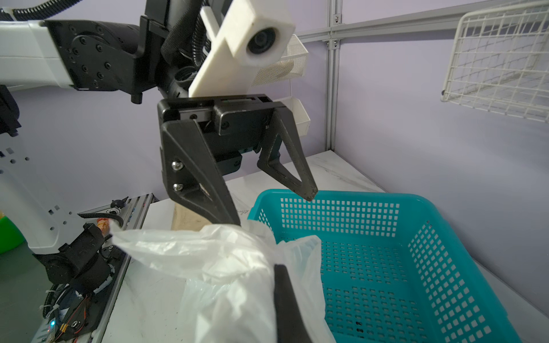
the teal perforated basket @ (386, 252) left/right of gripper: right
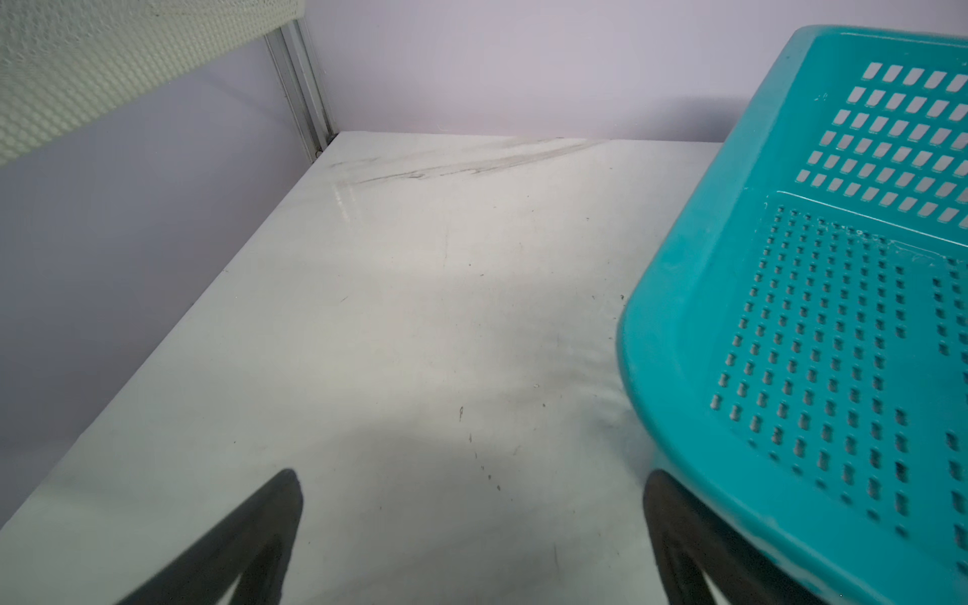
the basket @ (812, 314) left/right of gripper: right
